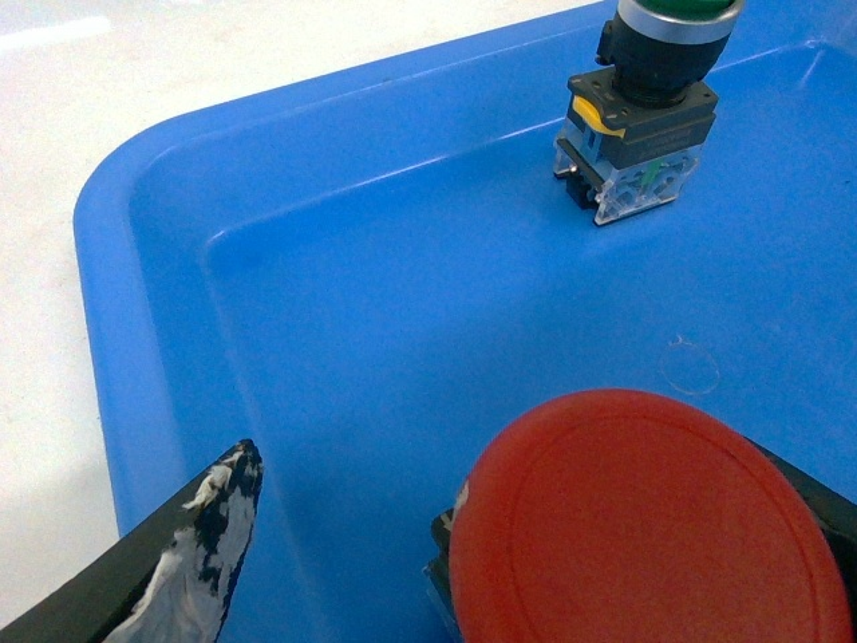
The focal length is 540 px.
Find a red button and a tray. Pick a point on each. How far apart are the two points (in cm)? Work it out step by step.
Red button: pixel (623, 519), depth ≈ 5.5 cm
Tray: pixel (343, 271), depth ≈ 16.7 cm
Difference in the image plane ≈ 6.2 cm
Depth difference = 16.7 - 5.5 = 11.2 cm
Total distance = √(difference in the image plane² + depth difference²) = √(6.2² + 11.2²) = 12.8 cm
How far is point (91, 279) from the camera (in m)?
0.127
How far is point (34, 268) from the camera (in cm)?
16.9
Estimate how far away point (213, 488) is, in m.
0.081
